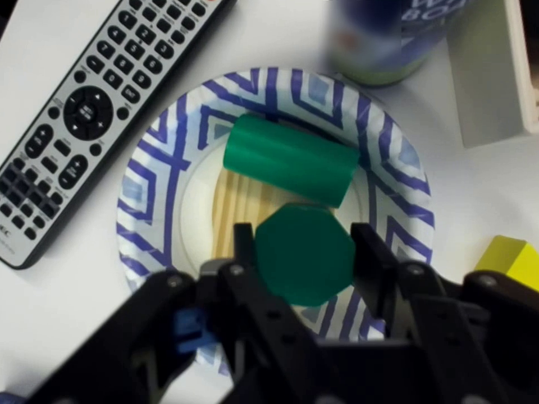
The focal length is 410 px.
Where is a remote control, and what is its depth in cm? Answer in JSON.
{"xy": [89, 112], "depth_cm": 22.7}
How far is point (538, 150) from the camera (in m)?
0.206
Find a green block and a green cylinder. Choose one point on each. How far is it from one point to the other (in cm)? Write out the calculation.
Green block: pixel (305, 264), depth ≈ 16.1 cm
Green cylinder: pixel (292, 160), depth ≈ 19.8 cm
Gap across the image ≈ 4.4 cm
Depth gap = 19.8 − 16.1 = 3.7 cm
Distance = √(gap across the image² + depth gap²) = √(4.4² + 3.7²) = 5.7 cm
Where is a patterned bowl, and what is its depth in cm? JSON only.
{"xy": [148, 213], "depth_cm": 21.6}
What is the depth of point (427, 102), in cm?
21.5
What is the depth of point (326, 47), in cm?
22.2
